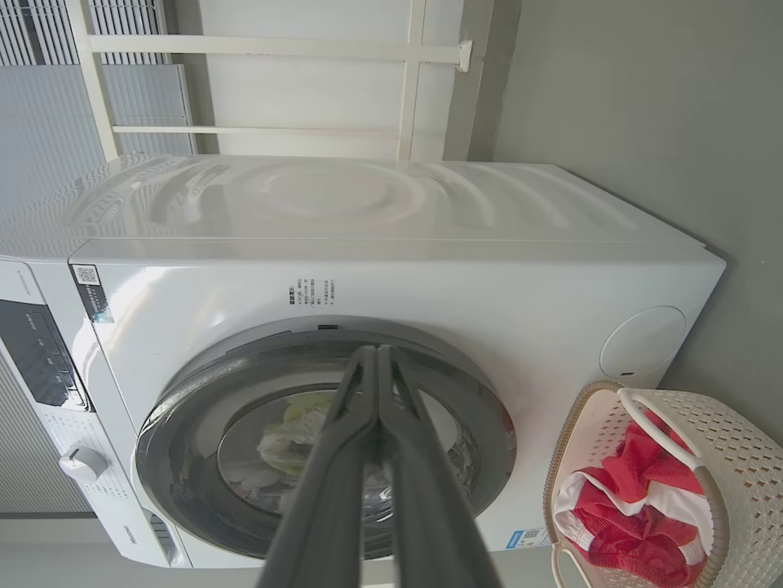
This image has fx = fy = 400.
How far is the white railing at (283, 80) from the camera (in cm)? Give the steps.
True size ~ 75.1 cm
Endpoints: (84, 80), (418, 80)
Apparent size = 418 - 84 = 334 px
Depth = focal length * true size / apparent size = 400 * 75.1 / 334 = 89.9 cm
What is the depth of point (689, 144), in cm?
45.2
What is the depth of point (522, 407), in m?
0.49
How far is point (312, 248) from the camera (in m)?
0.40
